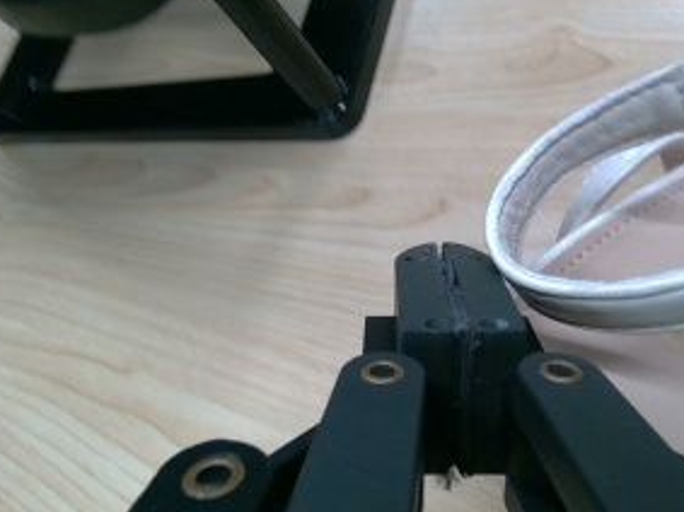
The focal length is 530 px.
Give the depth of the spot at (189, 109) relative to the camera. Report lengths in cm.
approximately 26.4 cm
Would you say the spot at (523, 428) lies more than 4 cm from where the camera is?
yes
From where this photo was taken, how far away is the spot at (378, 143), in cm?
approximately 21.5 cm
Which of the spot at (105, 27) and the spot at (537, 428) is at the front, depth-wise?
the spot at (537, 428)
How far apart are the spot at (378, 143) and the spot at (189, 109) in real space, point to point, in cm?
approximately 10.3 cm
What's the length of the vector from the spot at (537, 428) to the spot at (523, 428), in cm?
approximately 0.6 cm
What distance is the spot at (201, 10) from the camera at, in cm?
approximately 30.5 cm
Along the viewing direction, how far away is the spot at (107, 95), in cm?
approximately 30.2 cm
